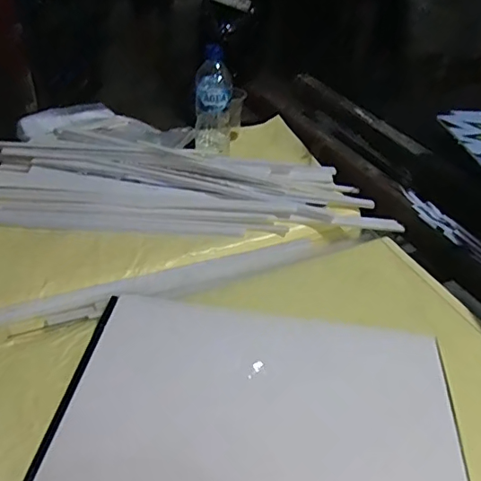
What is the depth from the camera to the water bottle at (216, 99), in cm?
94.2
